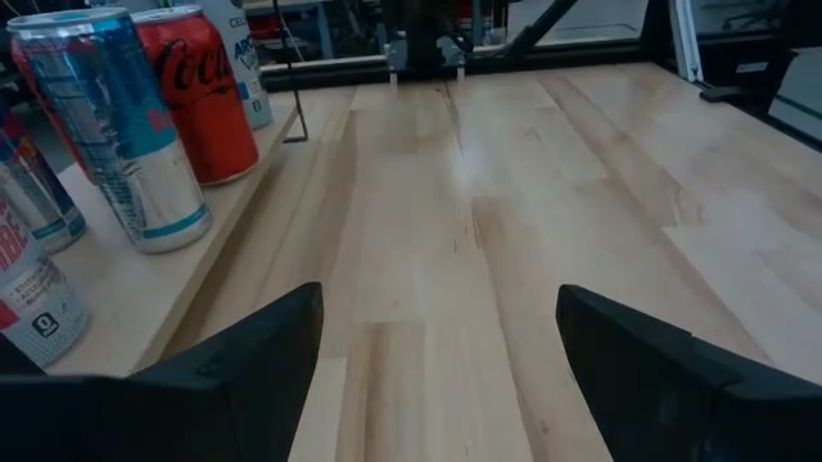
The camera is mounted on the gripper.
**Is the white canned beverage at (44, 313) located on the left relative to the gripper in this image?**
Yes.

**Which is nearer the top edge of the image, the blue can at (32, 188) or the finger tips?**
The blue can at (32, 188) is nearer the top of the image than the finger tips.

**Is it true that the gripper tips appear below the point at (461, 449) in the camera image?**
No.

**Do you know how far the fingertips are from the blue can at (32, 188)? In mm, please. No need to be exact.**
Estimated at 295 millimeters.

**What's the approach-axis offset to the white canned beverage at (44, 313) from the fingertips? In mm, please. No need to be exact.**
74 millimeters in the pointing direction.

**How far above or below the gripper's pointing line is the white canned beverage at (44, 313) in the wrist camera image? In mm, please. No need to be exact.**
46 millimeters down relative to the gripper axis.

